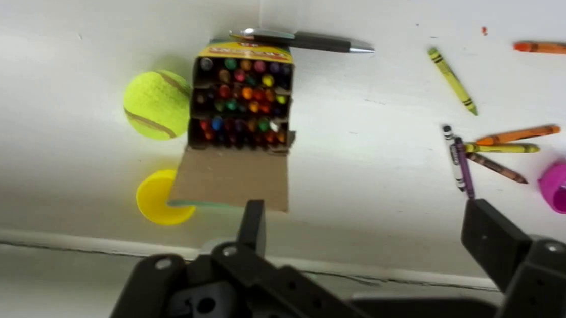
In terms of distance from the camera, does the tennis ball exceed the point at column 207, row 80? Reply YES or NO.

YES

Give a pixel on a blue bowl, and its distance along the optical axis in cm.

There isn't a blue bowl in this view.

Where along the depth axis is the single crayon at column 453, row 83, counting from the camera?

around 37 cm

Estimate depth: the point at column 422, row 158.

around 41 cm

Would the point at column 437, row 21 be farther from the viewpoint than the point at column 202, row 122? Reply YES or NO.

YES

